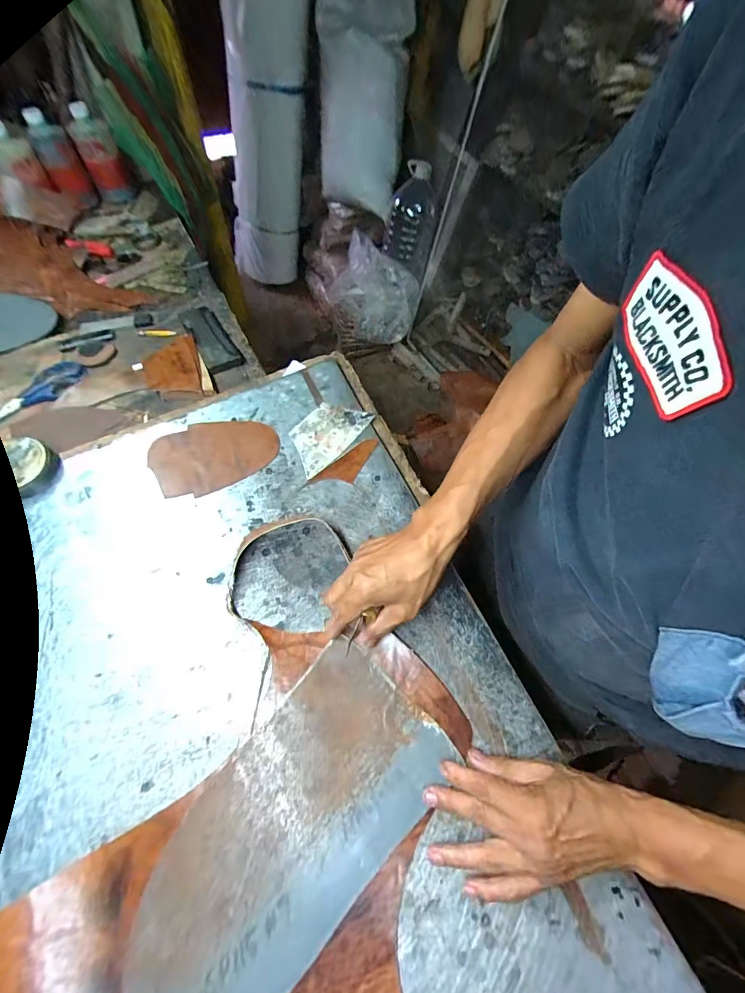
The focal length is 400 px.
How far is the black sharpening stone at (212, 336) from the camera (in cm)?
63.5
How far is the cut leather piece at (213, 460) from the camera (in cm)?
51.7
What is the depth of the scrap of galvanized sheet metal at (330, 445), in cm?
52.6
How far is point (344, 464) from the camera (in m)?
0.506
